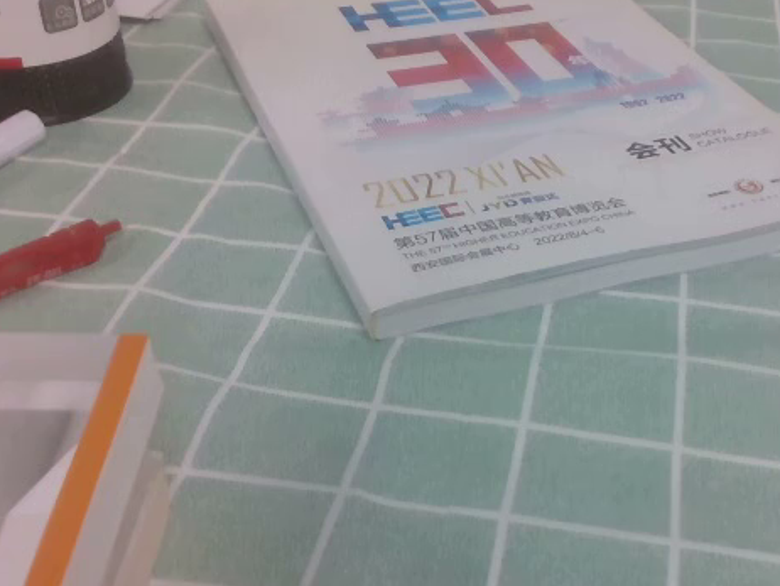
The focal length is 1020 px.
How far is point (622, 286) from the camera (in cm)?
37.6
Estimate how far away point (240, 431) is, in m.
0.315
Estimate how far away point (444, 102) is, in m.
0.467
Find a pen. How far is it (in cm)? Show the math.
Position in the image: (73, 247)
Opposite edges: (28, 244), (43, 281)
Size in pixels = √((43 − 28)² + (281 − 244)²) = 40 px
Actual size ≈ 1.4 cm
Depth = focal length × actual size ÷ size in pixels = 1020 × 1.4 ÷ 40 = 35.7 cm
